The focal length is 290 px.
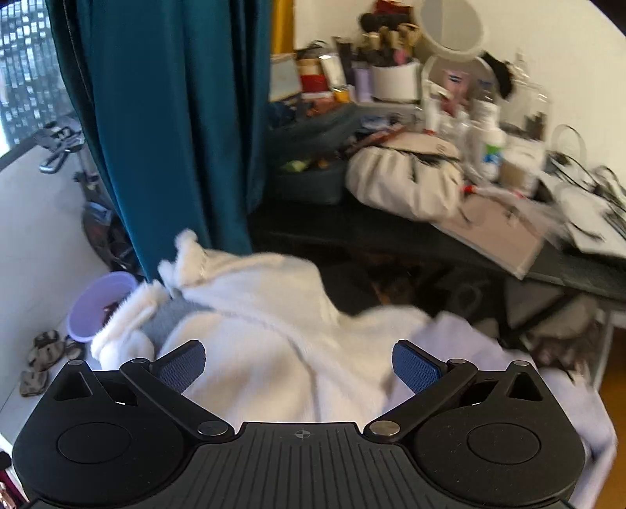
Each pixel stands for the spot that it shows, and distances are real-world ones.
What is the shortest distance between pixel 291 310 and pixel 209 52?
34.9 centimetres

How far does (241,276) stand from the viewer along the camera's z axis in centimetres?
39.5

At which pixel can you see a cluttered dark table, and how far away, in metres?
[417,236], 0.443 metres

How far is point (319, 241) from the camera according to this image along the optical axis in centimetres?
47.6

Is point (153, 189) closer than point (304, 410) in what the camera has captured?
No

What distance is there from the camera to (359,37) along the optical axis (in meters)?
0.51

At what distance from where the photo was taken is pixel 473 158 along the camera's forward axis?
538 mm

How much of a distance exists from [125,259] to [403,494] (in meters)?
1.15

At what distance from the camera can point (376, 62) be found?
0.53 meters

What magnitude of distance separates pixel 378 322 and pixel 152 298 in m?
0.35

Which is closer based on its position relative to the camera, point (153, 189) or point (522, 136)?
point (153, 189)

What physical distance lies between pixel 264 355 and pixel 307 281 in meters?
0.16

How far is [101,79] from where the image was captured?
23.1 centimetres

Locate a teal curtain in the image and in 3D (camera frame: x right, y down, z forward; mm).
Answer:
[164, 129], at (-170, -184, 315)

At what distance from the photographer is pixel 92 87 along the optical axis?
0.23 metres

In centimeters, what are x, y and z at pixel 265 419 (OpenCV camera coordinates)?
(-2.9, 12.9, 23.6)

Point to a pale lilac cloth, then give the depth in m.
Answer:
(489, 352), 0.278 m

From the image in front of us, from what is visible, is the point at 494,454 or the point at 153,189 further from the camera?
the point at 153,189

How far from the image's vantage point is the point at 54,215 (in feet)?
3.92

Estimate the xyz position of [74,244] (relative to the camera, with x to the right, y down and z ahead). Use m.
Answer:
(-1.315, -0.175, 1.355)
